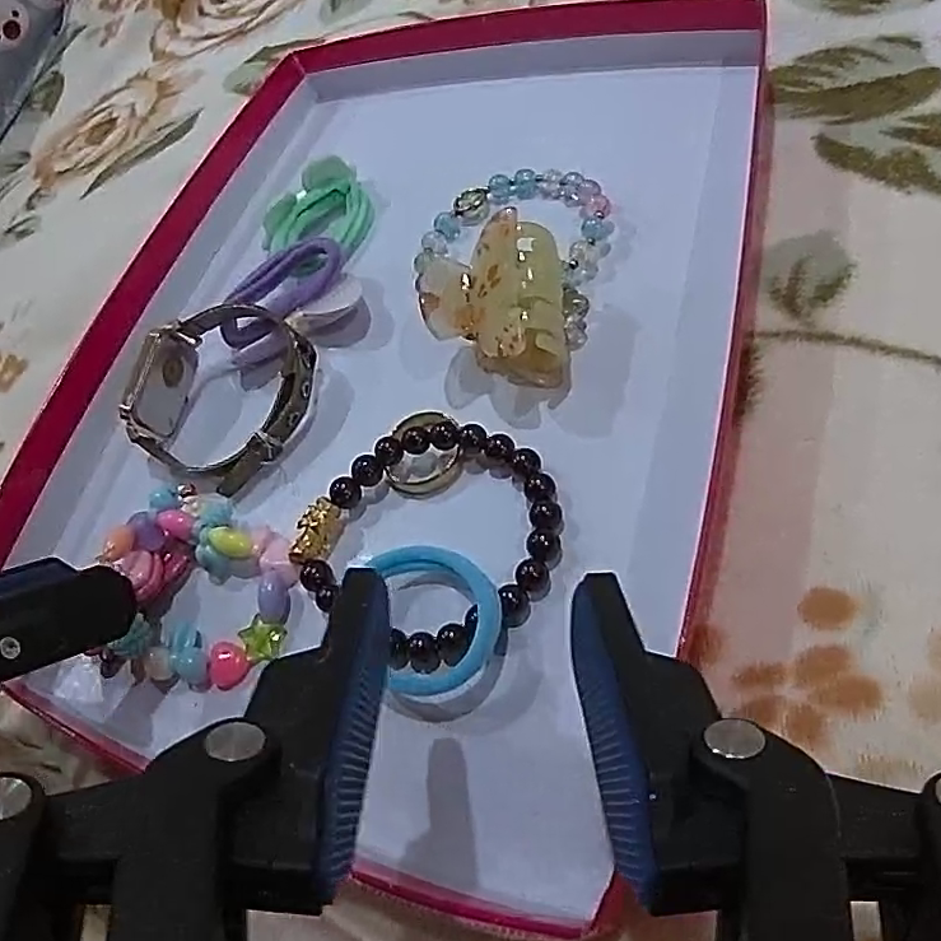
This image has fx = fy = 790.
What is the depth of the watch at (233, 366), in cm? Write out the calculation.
Physical size ≈ 6.1 cm
Edges: (164, 464), (271, 313)
Size in pixels = sqrt((271 - 164)^2 + (464 - 313)^2) = 185 px
Depth = focal length * physical size / size in pixels = 790 * 6.1 / 185 = 26.0 cm
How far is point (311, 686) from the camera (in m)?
0.093
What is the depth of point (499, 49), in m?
0.301
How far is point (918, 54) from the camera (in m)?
0.234
